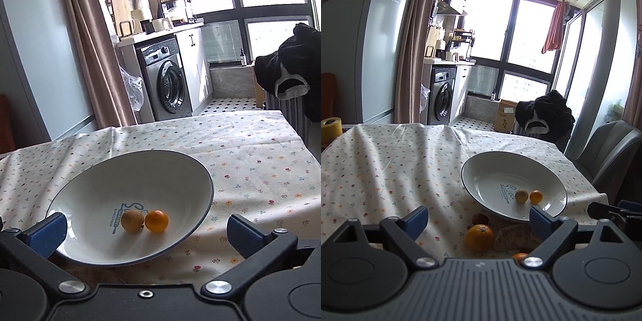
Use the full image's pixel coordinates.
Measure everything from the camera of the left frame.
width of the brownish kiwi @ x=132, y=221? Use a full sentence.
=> A gripper closing on the brownish kiwi @ x=132, y=221 needs an opening of about 2.6 centimetres.
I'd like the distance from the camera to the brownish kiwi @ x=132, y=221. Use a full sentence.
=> From the lens, the brownish kiwi @ x=132, y=221 is about 27.3 centimetres away.
